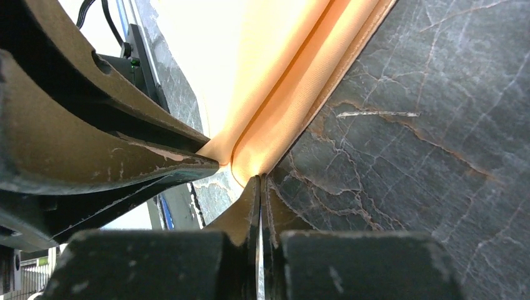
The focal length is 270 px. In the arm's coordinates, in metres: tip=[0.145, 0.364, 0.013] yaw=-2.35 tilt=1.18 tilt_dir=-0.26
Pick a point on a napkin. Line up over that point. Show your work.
Napkin: at (201, 56)
Where the gripper would land: (260, 181)
Error right in the image ≈ -0.086 m
Error up in the image ≈ 0.098 m
Image right, in the arm's axes = (cos(yaw), sin(yaw)) = (cos(-2.35), sin(-2.35)) = (-0.703, -0.711)
Image up, in the arm's axes = (-sin(yaw), cos(yaw)) = (0.711, -0.703)
Move = error right * image right + error up * image up = -0.086 * (-0.703, -0.711) + 0.098 * (0.711, -0.703) = (0.130, -0.008) m
Target = tip + move = (0.145, 0.364) + (0.130, -0.008) = (0.275, 0.356) m
Length of the move = sqrt(0.130^2 + (-0.008)^2) = 0.130 m
Lined up to begin with (within 0.02 m)? 0.130 >= 0.02, so no
